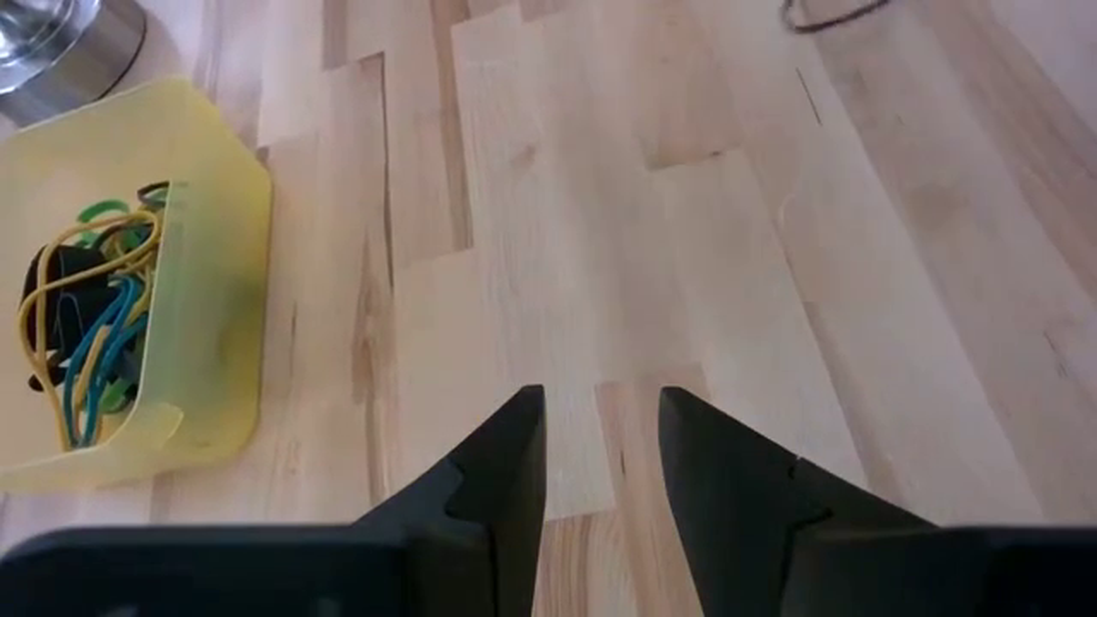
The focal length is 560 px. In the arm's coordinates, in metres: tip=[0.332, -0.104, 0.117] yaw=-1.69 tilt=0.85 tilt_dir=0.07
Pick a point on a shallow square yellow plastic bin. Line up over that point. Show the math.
Shallow square yellow plastic bin: at (146, 137)
Going straight down, the gripper lands at: (646, 498)
Gap right in the image ≈ -0.248 m
Gap up in the image ≈ 0.186 m
Image right, in the arm's axes = (cos(yaw), sin(yaw)) = (cos(-1.69), sin(-1.69)) = (-0.119, -0.993)
Image up, in the arm's axes = (-sin(yaw), cos(yaw)) = (0.993, -0.119)
Move = gap right × image right + gap up × image up = -0.248 × (-0.119, -0.993) + 0.186 × (0.993, -0.119) = (0.214, 0.224) m
Goal = tip + move = (0.332, -0.104) + (0.214, 0.224) = (0.546, 0.120) m
Distance to move = √(0.214² + 0.224²) = 0.310 m
Already lined up (within 0.02 m)? 0.310 ≥ 0.02, so no
